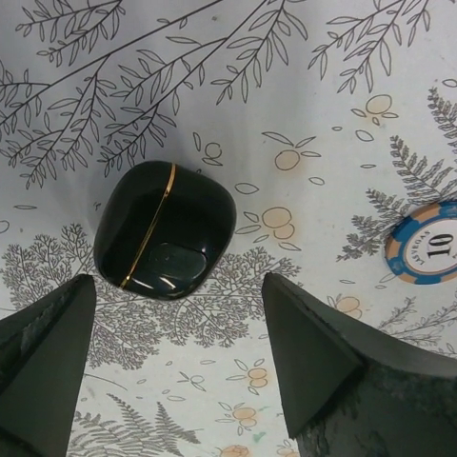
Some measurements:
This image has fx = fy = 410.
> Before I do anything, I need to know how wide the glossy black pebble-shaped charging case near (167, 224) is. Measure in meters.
Approximately 0.043 meters
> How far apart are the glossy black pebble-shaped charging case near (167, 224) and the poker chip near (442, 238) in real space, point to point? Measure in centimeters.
Approximately 11.1 centimeters
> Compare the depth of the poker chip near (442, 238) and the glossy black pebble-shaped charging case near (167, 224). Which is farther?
The poker chip
